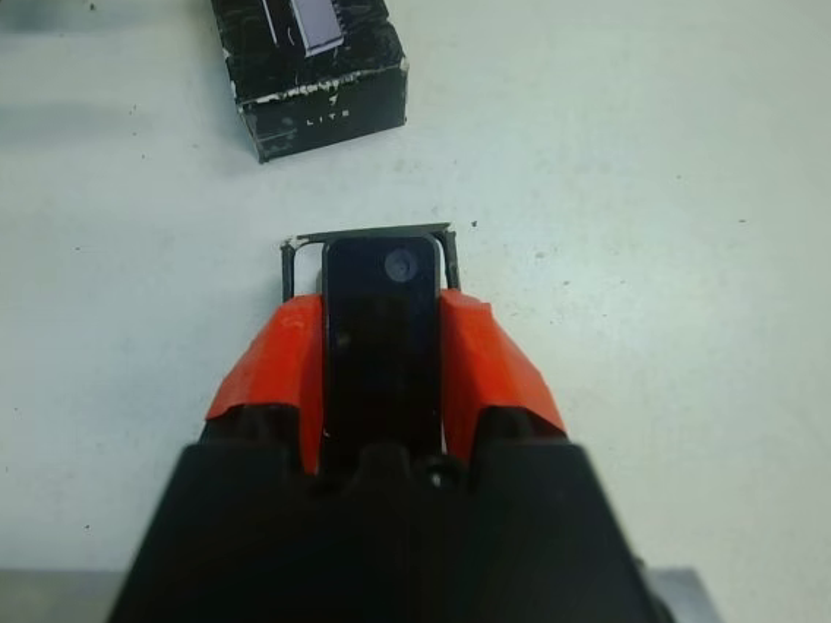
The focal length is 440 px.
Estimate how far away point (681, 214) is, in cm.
14.1
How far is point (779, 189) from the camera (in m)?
0.141
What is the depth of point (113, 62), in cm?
17.0
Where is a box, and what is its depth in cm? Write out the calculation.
Position in the image: (312, 47)
Edge pixels: (227, 64), (390, 23)
Size in the image = √((390 − 227)² + (64 − 23)²) = 168 px
Real size ≈ 5.3 cm
Distance from the camera = focal length × real size ÷ size in the image = 440 × 5.3 ÷ 168 = 13.9 cm
